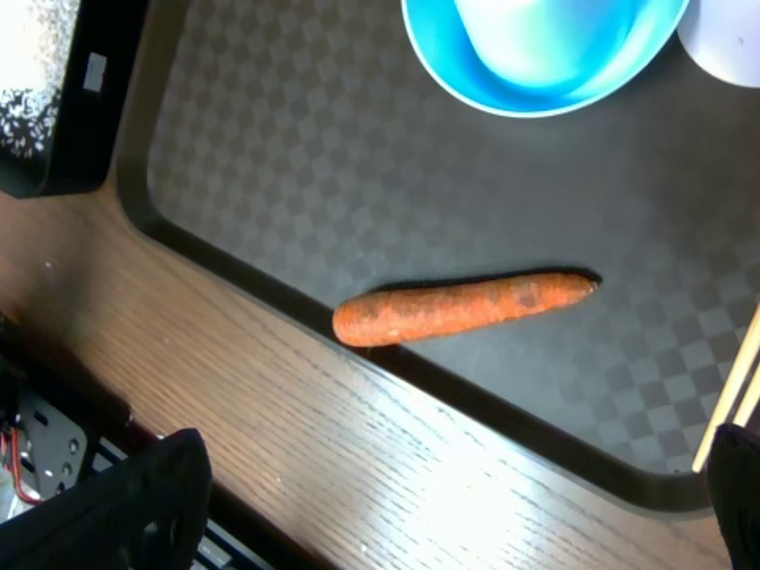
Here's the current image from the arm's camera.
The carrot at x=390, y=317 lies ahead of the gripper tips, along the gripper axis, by 15.6 cm.
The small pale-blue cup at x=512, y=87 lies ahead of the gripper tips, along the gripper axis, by 18.0 cm.
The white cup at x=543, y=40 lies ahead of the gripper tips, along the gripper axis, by 14.7 cm.
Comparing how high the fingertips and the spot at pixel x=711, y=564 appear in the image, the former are higher.
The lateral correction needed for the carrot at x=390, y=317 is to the left.
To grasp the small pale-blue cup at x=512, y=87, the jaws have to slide right.
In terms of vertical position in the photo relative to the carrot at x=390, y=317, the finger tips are further down.
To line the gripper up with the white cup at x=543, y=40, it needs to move 3.7 cm right.
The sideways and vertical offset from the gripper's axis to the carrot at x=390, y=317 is 2.9 cm left and 5.2 cm down.
